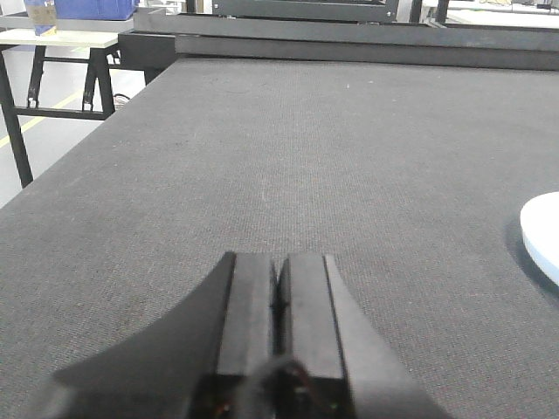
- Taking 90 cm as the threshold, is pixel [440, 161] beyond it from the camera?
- no
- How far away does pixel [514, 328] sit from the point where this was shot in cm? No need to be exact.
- 27 cm
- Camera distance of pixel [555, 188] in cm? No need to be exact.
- 45 cm
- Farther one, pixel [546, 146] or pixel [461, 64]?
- pixel [461, 64]
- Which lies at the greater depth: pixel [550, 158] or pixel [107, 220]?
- pixel [550, 158]
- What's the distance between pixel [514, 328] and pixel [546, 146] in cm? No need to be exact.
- 38 cm
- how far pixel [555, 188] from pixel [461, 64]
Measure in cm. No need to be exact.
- 62 cm
